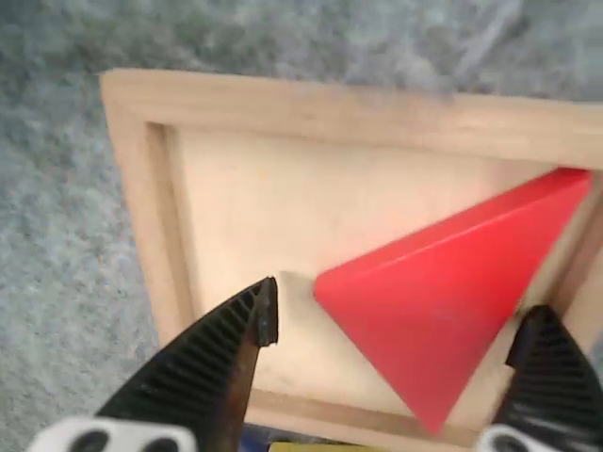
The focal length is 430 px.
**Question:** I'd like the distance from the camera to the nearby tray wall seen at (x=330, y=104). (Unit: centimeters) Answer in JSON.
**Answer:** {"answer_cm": 10}

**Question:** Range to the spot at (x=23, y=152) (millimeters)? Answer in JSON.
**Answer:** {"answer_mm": 128}

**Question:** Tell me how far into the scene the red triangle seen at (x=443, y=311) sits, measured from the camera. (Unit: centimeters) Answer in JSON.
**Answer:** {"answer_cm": 12}

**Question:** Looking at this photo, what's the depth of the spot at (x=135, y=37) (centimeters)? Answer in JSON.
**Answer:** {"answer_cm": 10}

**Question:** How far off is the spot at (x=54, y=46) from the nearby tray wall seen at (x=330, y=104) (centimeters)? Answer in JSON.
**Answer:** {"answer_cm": 7}

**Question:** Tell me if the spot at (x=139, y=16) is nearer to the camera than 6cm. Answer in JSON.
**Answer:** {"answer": false}

